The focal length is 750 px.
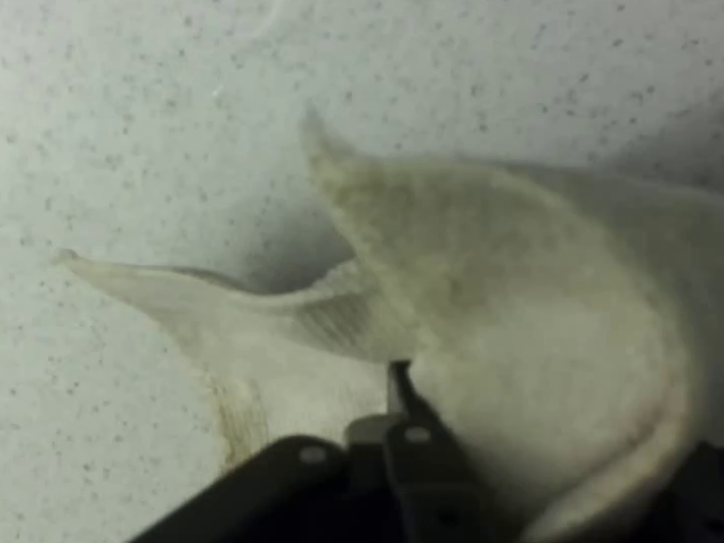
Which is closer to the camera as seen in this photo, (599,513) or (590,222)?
(599,513)

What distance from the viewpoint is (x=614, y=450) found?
12.4 centimetres

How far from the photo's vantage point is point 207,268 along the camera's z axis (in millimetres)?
218

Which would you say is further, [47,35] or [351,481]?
[47,35]

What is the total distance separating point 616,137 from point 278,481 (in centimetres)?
13.3

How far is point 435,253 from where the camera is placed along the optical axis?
150 millimetres

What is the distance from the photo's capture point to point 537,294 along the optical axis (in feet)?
0.458

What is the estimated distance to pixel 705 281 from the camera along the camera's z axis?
0.438 ft

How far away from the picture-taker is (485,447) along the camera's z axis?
0.134 meters

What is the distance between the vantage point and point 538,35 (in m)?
0.191

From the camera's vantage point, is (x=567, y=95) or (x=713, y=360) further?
(x=567, y=95)

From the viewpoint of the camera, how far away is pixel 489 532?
0.312 feet

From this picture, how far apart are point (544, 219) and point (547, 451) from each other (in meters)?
0.041

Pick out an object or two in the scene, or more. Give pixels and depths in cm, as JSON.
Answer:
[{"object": "towel", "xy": [544, 316], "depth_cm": 13.8}]

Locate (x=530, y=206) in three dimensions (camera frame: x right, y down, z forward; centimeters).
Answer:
(3.0, -1.2, 14.0)

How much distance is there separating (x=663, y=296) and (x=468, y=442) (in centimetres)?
4.1

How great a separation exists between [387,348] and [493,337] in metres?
0.043

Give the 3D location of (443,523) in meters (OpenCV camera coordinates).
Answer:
(0.010, 0.033, 0.096)
